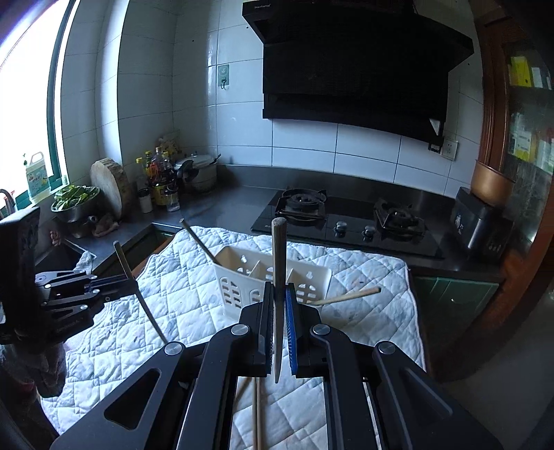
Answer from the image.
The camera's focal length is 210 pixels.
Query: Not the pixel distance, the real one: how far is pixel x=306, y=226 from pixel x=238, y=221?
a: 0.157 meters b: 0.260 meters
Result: b
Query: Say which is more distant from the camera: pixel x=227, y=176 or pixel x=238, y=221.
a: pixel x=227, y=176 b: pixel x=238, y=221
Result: a
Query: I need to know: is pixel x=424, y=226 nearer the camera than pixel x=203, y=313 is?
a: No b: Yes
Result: a
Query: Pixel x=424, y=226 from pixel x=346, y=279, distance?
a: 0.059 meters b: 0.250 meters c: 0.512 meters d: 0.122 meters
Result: c
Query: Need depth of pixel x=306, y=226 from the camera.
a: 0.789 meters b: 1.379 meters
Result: a
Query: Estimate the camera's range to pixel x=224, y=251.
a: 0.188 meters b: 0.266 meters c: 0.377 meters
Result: c
